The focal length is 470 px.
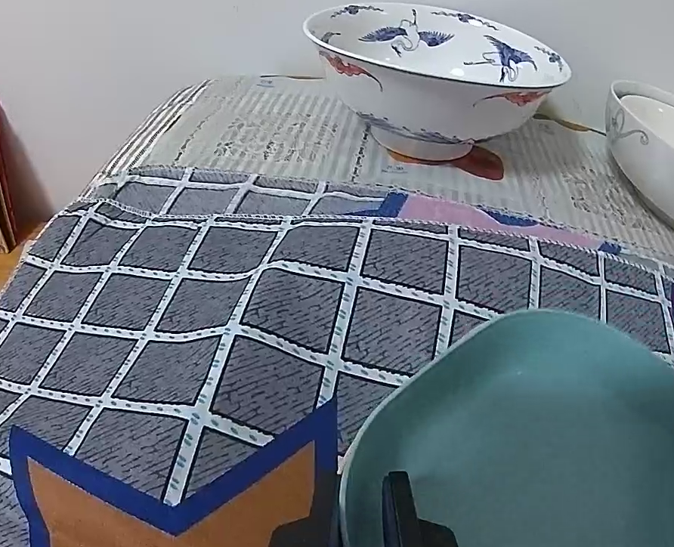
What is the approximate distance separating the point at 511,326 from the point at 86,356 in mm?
170

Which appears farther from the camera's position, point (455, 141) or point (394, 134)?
point (394, 134)

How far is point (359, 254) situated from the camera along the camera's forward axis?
211 mm

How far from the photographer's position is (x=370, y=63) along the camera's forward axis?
0.233 meters

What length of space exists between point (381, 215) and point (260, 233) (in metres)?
0.063

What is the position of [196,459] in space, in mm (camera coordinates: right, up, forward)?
(-47, -59, 138)

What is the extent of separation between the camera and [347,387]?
17.3 centimetres

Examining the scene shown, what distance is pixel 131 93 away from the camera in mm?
441

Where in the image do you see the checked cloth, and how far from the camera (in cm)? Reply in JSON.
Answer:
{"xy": [190, 312], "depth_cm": 19.6}

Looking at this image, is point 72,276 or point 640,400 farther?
point 72,276

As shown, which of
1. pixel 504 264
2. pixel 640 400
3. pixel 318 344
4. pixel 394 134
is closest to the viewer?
pixel 640 400

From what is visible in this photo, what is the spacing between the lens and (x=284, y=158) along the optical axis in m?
0.305

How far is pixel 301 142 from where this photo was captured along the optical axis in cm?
31.9

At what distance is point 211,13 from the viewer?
380 millimetres

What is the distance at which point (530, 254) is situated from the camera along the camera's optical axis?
0.219 metres

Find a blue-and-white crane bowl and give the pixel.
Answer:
(436,70)

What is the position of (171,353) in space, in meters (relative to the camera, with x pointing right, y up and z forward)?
(-0.066, -0.030, 0.175)

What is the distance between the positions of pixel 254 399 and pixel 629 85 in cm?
39.8

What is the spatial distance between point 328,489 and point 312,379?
2.77 inches

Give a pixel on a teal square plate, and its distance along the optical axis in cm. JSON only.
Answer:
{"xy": [545, 486], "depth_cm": 12.4}
